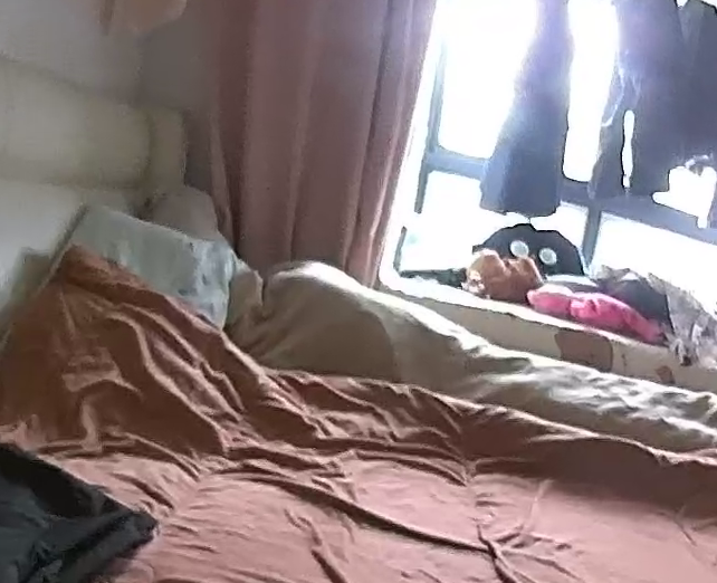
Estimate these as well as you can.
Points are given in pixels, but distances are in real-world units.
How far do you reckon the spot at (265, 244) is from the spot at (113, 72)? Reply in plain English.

The estimated distance from the spot at (113, 72) to the spot at (265, 244) is 0.68 metres.

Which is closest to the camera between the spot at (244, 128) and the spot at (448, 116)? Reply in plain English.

Comparing the spot at (244, 128) and the spot at (448, 116), the smaller distance from the camera belongs to the spot at (244, 128).

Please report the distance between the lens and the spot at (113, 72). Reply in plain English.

The spot at (113, 72) lies at roughly 1.80 metres from the camera.

